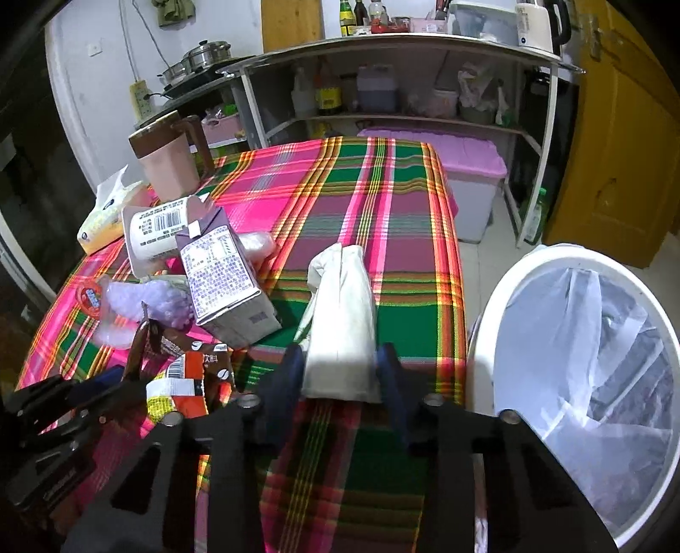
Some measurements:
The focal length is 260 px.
Question: What distance separates the spot at <379, 289> from the camera? Give it in m. Just the number.
Answer: 0.168

Question: Compute the depth of the spot at <298, 439> in camera coordinates. Give it in m. Just the number.
Answer: 0.115

Question: am i right that the spot at <379, 472> is further from camera than the spot at <437, 270>
Answer: No.

